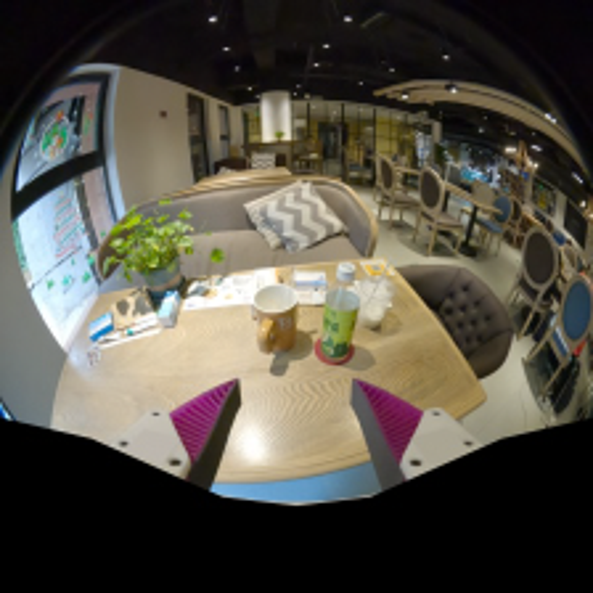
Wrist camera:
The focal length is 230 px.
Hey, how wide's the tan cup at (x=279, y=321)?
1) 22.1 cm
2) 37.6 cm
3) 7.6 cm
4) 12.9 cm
3
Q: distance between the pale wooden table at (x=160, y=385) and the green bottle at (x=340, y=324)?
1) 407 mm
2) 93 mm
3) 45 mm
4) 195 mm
1
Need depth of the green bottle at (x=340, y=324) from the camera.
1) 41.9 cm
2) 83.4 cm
1
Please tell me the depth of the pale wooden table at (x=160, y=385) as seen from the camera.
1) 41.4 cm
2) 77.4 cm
1
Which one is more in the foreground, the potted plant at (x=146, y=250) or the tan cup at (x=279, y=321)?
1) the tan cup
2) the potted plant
1
